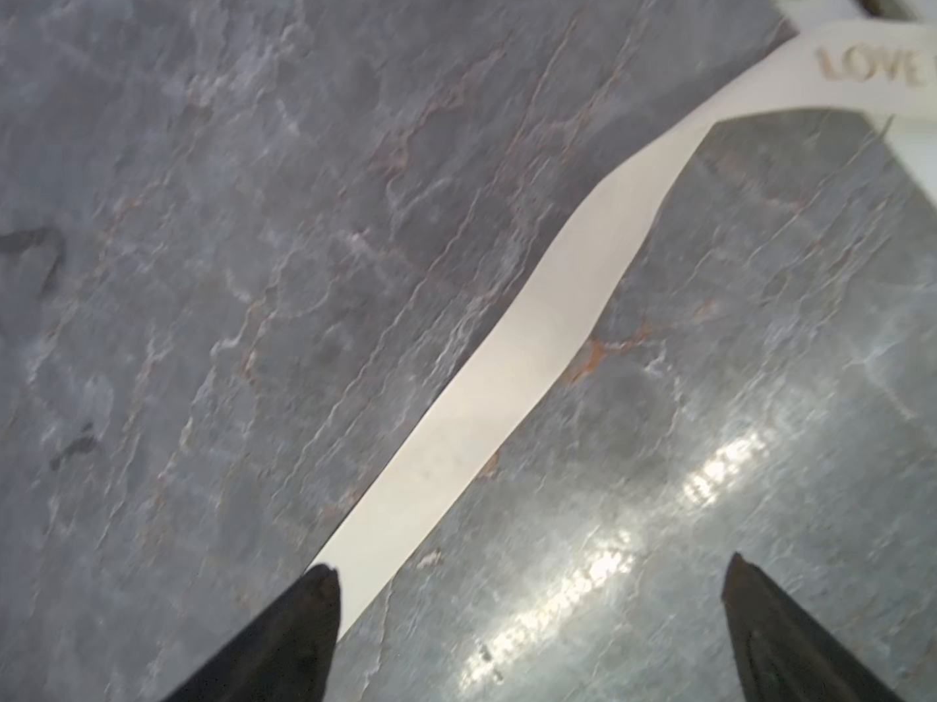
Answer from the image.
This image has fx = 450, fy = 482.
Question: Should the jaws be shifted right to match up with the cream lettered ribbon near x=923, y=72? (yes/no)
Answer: Yes

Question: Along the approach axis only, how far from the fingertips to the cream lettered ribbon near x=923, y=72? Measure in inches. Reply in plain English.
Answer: In the gripper's forward direction, the gap from the tips to the cream lettered ribbon near x=923, y=72 measures 2.9 inches.

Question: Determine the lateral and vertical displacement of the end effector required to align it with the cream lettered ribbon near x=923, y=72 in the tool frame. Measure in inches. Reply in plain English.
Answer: The in-plane displacement from the gripper axis to the cream lettered ribbon near x=923, y=72 amounts to 4.2 inches right and 3.7 inches up.

